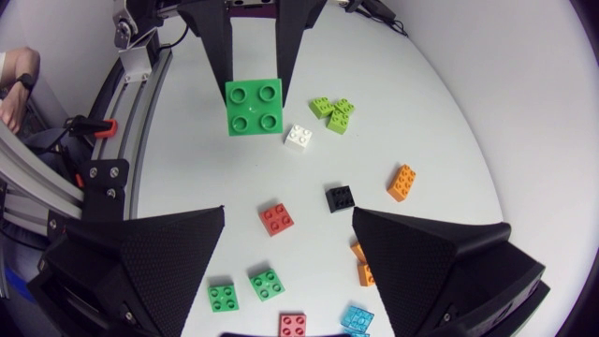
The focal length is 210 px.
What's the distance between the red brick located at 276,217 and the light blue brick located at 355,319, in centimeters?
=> about 18 centimeters
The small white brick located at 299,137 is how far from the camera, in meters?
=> about 0.32 meters
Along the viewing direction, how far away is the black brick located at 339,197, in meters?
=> about 0.29 meters
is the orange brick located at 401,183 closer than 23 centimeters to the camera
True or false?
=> false
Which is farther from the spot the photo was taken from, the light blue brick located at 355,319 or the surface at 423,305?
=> the light blue brick located at 355,319
